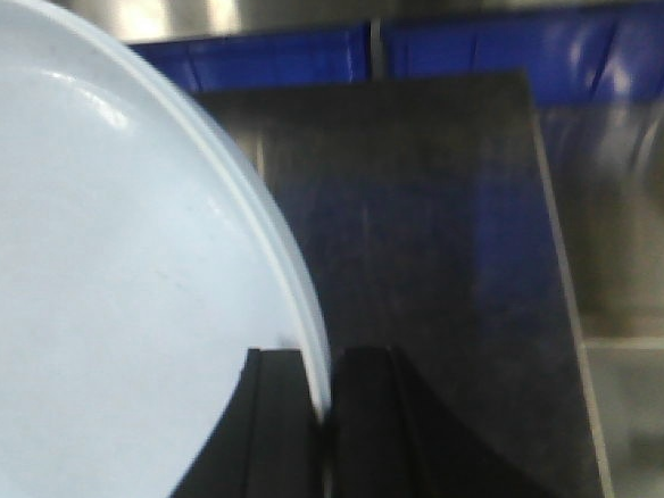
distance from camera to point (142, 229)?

approximately 5.2 in

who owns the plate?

i can't tell who owns it from the photo.

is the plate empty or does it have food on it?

the part of it in view is empty.

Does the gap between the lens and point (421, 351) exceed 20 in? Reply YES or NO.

NO

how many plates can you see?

just one

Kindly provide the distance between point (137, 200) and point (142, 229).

approximately 0.3 in

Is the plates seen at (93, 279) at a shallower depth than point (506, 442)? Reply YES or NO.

YES

